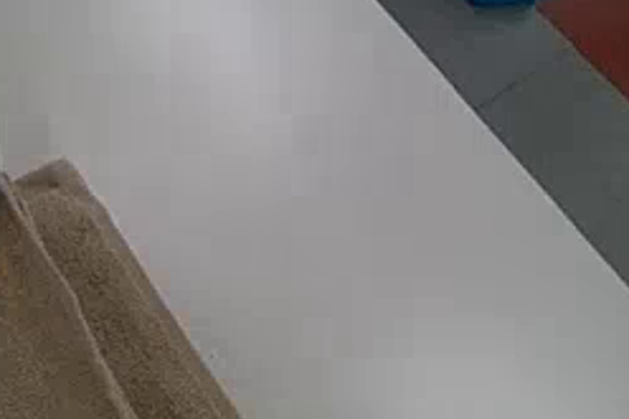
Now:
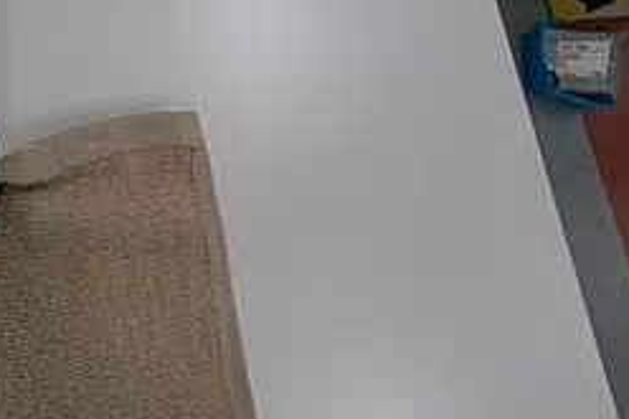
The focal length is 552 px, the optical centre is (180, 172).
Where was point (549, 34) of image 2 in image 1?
out of view
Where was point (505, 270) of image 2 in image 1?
[338, 49]
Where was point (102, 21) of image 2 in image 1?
out of view
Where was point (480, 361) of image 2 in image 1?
[335, 117]
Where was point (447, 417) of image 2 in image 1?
[316, 162]
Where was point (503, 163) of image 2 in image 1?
out of view
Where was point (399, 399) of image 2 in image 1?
[264, 157]
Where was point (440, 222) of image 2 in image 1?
[261, 29]
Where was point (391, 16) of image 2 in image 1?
out of view
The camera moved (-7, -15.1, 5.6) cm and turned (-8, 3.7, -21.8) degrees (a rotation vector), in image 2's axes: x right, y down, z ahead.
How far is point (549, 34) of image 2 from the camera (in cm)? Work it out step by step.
Same point in image 1: out of view, so can't triangulate
Depth by eye: about 163.3 cm
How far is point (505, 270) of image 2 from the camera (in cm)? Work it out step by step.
Same point in image 1: (338, 49)
Lens distortion: small
Without the rotation = (338, 49) rotated by (8, -3.7, 21.8) degrees = (355, 33)
Shift in y = 33 - 270 = -237 px
Pixels from centre = 33 - 172 = -139 px
Depth = (focal length * move down - pixels from centre * move ahead) / shift = (552 * (-15.1) - (-139) * 5.6) / (-237) = (-8335.2 - (-778.4)) / (-237) = -7556.8 / (-237) = 31.9 cm
